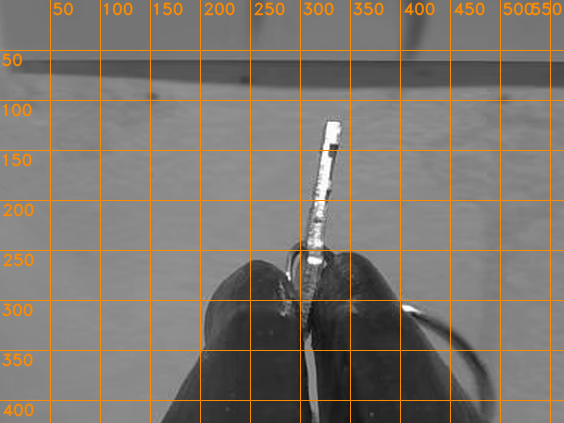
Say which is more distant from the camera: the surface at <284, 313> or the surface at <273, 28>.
The surface at <273, 28>.

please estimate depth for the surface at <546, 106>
27.4 cm.

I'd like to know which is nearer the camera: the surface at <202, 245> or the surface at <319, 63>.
The surface at <319, 63>.

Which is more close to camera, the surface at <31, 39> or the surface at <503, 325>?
The surface at <503, 325>.

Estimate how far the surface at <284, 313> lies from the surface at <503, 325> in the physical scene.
26.5 cm.

